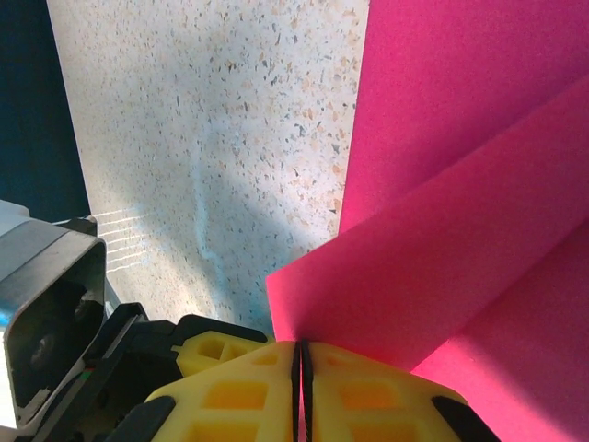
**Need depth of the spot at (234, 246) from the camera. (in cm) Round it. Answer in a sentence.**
The camera sees the spot at (234, 246) at a depth of 19 centimeters.

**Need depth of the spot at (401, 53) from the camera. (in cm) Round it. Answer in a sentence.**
The camera sees the spot at (401, 53) at a depth of 9 centimeters.

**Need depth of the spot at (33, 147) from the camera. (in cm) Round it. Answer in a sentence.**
The camera sees the spot at (33, 147) at a depth of 53 centimeters.

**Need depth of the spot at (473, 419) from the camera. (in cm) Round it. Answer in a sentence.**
The camera sees the spot at (473, 419) at a depth of 6 centimeters.

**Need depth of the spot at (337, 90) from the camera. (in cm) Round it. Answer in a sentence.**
The camera sees the spot at (337, 90) at a depth of 11 centimeters.

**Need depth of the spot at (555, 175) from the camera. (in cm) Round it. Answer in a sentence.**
The camera sees the spot at (555, 175) at a depth of 7 centimeters.

